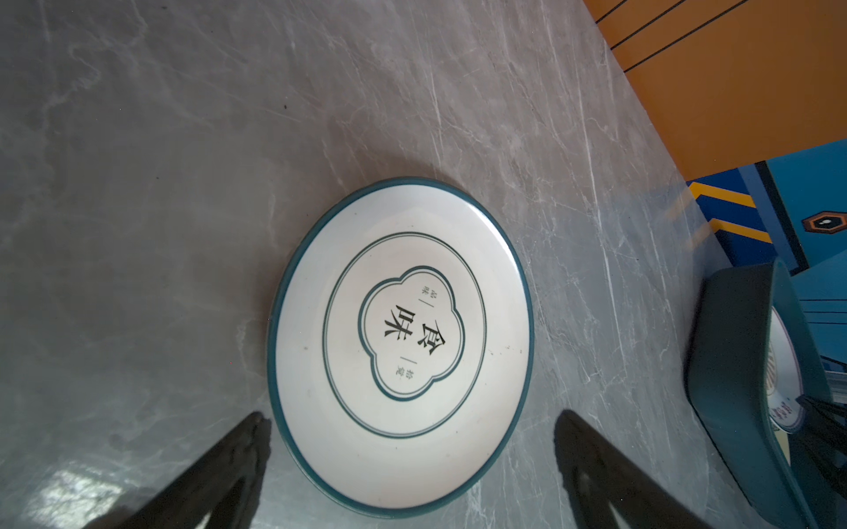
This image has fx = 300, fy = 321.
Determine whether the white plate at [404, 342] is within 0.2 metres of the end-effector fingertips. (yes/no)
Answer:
yes
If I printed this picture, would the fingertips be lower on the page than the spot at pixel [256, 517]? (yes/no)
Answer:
no
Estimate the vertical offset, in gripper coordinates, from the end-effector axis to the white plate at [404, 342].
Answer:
down: 0.038 metres
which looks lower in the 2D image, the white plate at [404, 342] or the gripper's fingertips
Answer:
the gripper's fingertips
